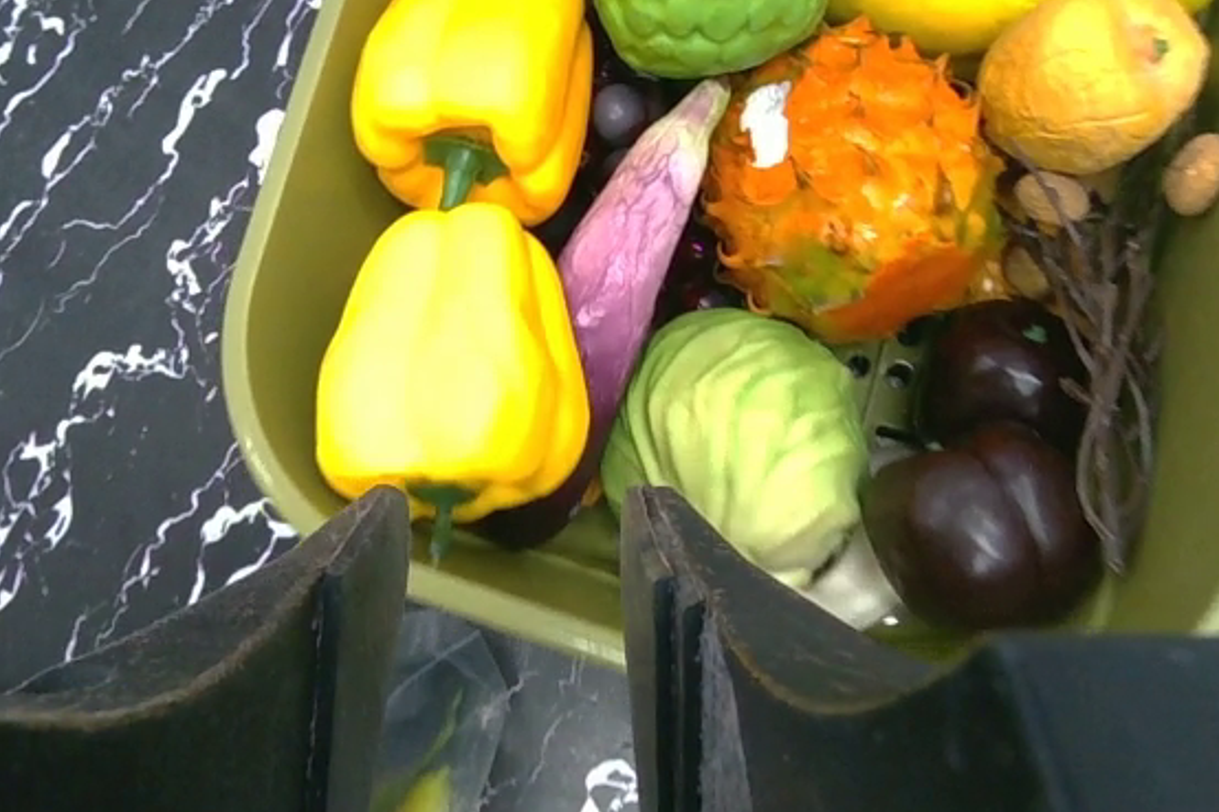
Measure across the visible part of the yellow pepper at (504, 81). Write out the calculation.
Real span ≈ 7.1 cm
Opposite edges: (360, 58), (590, 95)
Span in the image = √((590 − 360)² + (95 − 58)²) = 233 px
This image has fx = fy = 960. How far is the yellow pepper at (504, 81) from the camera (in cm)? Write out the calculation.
Distance from the camera = focal length × real span ÷ span in the image = 960 × 7.1 ÷ 233 = 29.3 cm
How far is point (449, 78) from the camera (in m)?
0.277
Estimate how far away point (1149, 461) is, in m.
0.271
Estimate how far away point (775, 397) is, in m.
0.291
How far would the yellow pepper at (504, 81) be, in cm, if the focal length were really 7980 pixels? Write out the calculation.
Distance from the camera = focal length × real span ÷ span in the image = 7980 × 7.1 ÷ 233 = 243.2 cm
